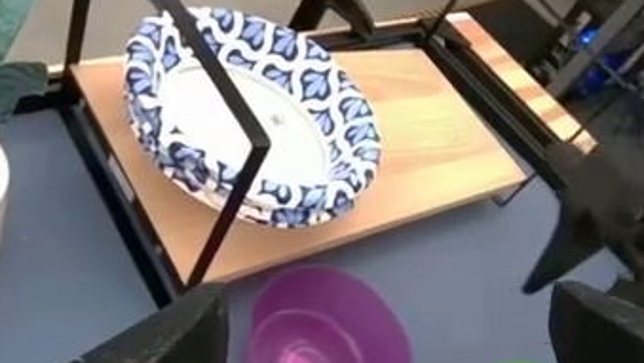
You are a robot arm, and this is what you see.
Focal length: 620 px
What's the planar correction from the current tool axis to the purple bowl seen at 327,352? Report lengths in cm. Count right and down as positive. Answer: (-1.8, 20.0)
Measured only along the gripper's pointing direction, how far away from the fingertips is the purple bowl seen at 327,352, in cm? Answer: 28.9
